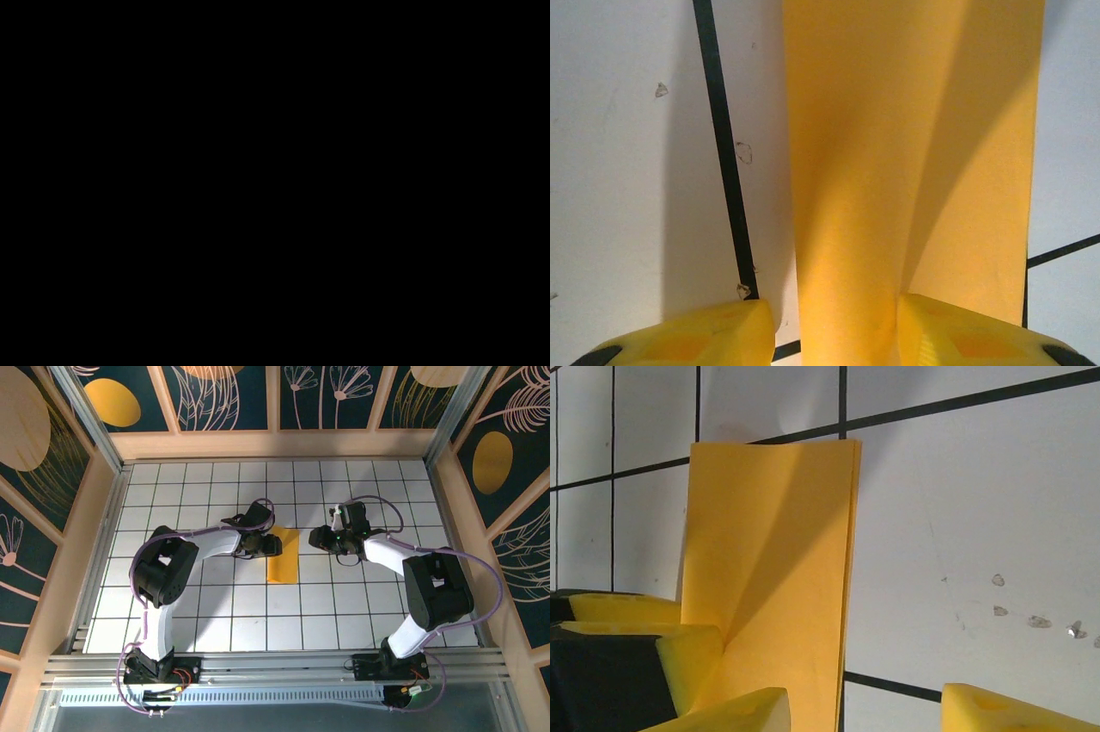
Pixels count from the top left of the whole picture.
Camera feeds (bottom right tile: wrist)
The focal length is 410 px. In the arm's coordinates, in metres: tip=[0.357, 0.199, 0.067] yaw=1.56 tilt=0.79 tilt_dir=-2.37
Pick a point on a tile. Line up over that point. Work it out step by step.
Tile: at (1038, 619)
Spot straight below the gripper: (958, 666)
Error right in the image ≈ 0.026 m
Error up in the image ≈ 0.016 m
Image right, in the arm's axes = (cos(yaw), sin(yaw)) = (cos(1.56), sin(1.56)) = (0.011, 1.000)
Image up, in the arm's axes = (-sin(yaw), cos(yaw)) = (-1.000, 0.011)
Move = error right × image right + error up × image up = 0.026 × (0.011, 1.000) + 0.016 × (-1.000, 0.011) = (-0.016, 0.026) m
New position = tip + move = (0.357, 0.199) + (-0.016, 0.026) = (0.341, 0.225) m
Length of the move = √((-0.016)² + 0.026²) = 0.031 m
Lined up to begin with (within 0.02 m)? 0.031 ≥ 0.02, so no
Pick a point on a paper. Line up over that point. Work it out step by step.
Paper: at (782, 541)
Spot straight below the gripper: (958, 666)
Error right in the image ≈ -0.080 m
Error up in the image ≈ 0.047 m
Image right, in the arm's axes = (cos(yaw), sin(yaw)) = (cos(1.56), sin(1.56)) = (0.011, 1.000)
Image up, in the arm's axes = (-sin(yaw), cos(yaw)) = (-1.000, 0.011)
Move = error right × image right + error up × image up = -0.080 × (0.011, 1.000) + 0.047 × (-1.000, 0.011) = (-0.048, -0.079) m
New position = tip + move = (0.357, 0.199) + (-0.048, -0.079) = (0.309, 0.120) m
Length of the move = √((-0.048)² + (-0.079)²) = 0.092 m
Lined up to begin with (within 0.02 m)? 0.092 ≥ 0.02, so no
